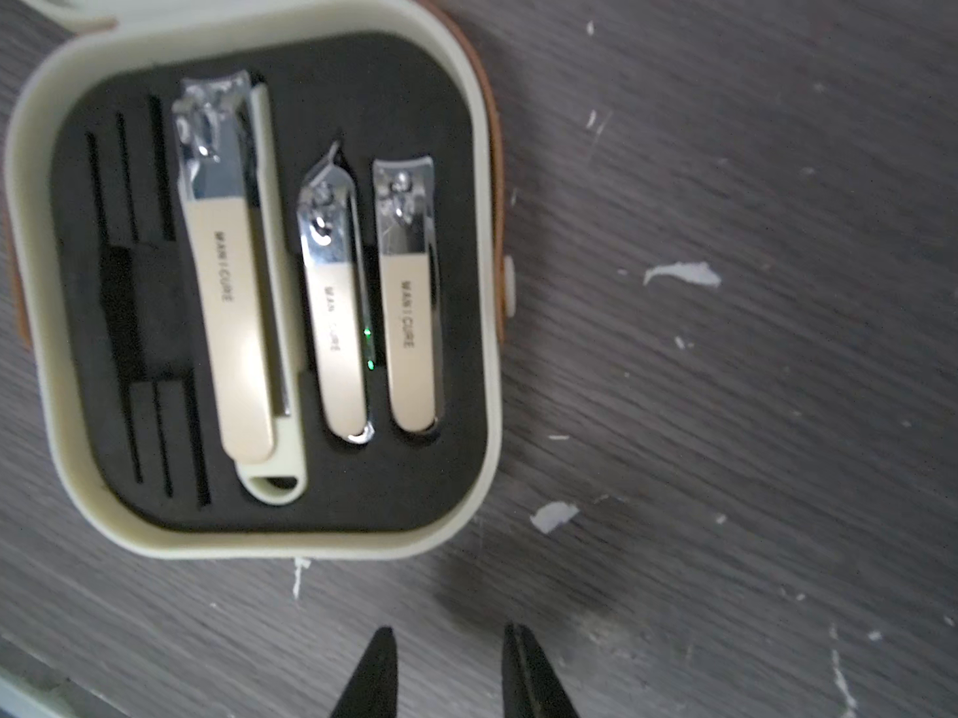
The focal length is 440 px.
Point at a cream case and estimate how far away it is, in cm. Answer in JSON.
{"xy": [367, 72], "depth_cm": 9.0}
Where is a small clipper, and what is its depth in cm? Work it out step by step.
Location: (401, 178)
Edges: (381, 296), (437, 294)
Size in pixels = √((437 − 381)² + (296 − 294)²) = 56 px
Actual size ≈ 1.2 cm
Distance = focal length × actual size ÷ size in pixels = 440 × 1.2 ÷ 56 = 9.4 cm
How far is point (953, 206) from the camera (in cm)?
8.9
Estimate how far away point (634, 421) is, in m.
0.102
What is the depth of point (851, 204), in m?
0.091
